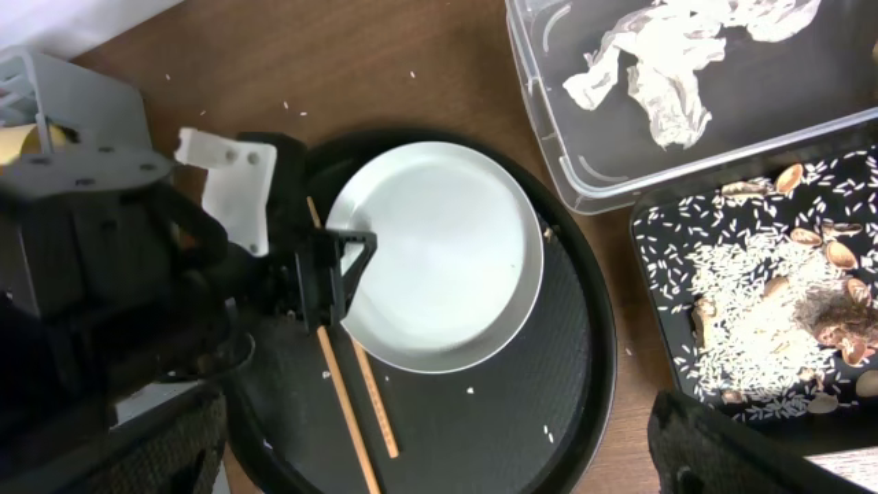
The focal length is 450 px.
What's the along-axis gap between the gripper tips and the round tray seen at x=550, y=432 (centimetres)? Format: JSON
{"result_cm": 18.4}
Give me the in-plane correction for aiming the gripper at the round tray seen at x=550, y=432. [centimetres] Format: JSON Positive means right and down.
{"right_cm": 8.9, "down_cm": 20.6}
